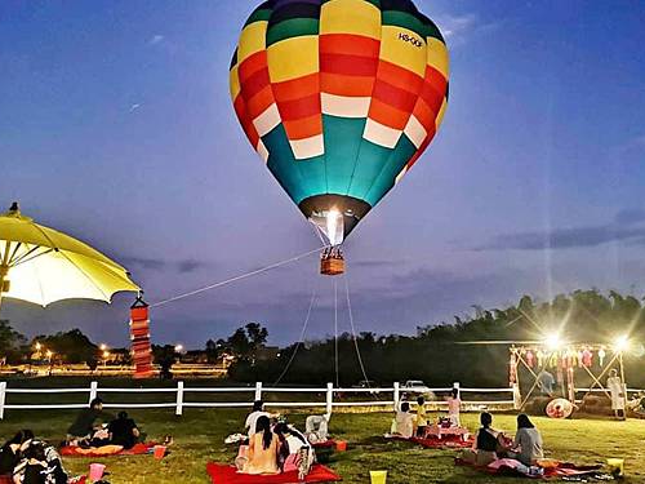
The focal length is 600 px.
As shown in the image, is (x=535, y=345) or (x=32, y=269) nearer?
(x=32, y=269)

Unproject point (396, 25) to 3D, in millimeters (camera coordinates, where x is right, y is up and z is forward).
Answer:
(1792, 5225, 14370)

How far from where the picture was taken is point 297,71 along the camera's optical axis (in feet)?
46.2

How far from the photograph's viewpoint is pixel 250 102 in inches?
592

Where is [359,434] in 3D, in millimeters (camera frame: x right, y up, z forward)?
(887, -4614, 14352)

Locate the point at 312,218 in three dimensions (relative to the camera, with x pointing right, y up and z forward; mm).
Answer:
(-239, 589, 15169)

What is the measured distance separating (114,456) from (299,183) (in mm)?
7519

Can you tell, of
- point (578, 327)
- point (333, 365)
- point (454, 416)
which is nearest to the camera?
point (454, 416)

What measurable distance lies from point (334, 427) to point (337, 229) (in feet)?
17.1

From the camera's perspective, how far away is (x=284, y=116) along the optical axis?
1444 centimetres

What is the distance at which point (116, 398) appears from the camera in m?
43.0

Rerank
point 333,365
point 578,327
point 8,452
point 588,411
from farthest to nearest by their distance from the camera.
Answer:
point 333,365, point 578,327, point 588,411, point 8,452

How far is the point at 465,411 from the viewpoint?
837 inches

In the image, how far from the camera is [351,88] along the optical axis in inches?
551

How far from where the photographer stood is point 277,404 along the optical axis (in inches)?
738

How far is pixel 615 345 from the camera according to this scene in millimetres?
19709

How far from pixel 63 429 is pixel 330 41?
11.1 meters

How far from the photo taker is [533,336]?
1910 inches

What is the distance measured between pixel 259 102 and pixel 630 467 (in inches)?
434

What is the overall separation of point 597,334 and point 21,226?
41020 millimetres

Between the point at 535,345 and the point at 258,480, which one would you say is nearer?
the point at 258,480

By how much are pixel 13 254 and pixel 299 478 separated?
4.94 metres

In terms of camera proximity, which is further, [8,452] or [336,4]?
[336,4]
